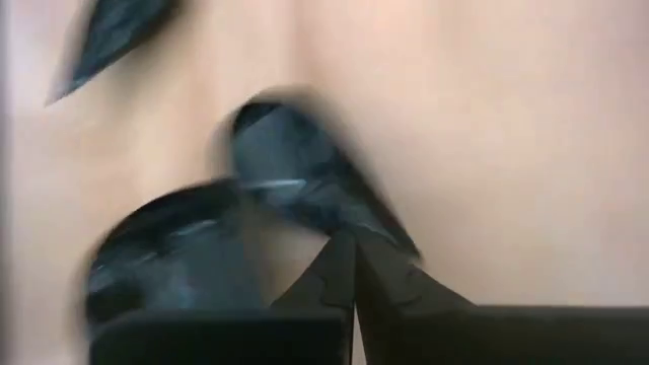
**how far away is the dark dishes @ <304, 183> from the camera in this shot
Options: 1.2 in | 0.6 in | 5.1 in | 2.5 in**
5.1 in

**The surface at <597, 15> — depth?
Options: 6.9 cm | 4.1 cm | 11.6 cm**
11.6 cm

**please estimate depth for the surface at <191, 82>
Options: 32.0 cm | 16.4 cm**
16.4 cm

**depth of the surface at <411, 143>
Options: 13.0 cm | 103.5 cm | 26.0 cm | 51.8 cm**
13.0 cm

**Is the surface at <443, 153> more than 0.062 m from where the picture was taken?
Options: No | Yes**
Yes

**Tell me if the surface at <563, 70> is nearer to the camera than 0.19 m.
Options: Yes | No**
Yes

